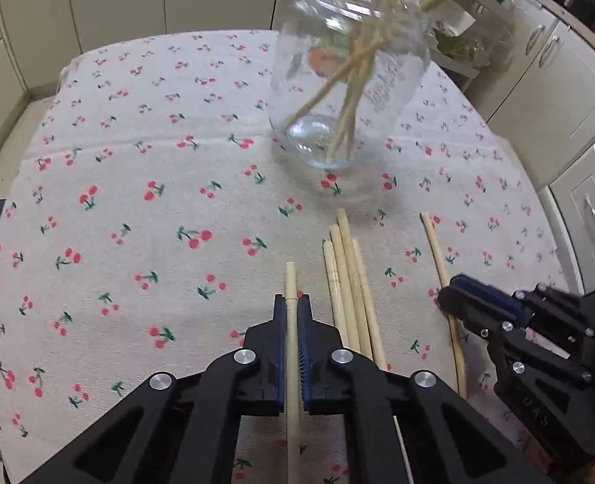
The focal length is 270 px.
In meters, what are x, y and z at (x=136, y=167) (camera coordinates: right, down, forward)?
(-0.104, -0.048, 0.149)

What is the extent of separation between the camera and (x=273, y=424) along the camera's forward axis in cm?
10.7

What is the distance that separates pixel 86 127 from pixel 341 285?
22.3 centimetres

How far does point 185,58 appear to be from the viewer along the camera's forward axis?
210 millimetres

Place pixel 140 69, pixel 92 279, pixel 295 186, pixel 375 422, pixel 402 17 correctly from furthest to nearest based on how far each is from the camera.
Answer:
pixel 140 69 > pixel 295 186 > pixel 92 279 > pixel 402 17 > pixel 375 422

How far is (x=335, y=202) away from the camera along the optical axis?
16.9 cm

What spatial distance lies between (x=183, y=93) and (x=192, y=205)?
4.53 inches

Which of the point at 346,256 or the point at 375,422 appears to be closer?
the point at 375,422

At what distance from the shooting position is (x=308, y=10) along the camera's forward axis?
9.3 centimetres

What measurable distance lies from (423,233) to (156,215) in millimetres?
172

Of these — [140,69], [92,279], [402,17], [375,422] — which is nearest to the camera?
[375,422]

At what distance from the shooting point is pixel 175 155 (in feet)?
0.522

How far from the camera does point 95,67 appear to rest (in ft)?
0.603

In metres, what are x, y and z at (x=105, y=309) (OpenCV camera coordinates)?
(-0.098, 0.036, 0.111)

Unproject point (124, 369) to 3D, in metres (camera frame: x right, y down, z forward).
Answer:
(-0.083, 0.063, 0.101)

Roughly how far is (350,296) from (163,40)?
12.93 inches

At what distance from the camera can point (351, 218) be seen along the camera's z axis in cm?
16.6

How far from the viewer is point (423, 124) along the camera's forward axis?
0.759ft

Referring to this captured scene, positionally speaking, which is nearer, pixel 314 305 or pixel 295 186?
pixel 314 305

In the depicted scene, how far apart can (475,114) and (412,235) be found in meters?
0.252

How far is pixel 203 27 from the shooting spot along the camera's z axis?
674 mm

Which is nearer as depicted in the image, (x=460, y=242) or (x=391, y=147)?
(x=460, y=242)

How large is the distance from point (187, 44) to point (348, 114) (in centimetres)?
22.1
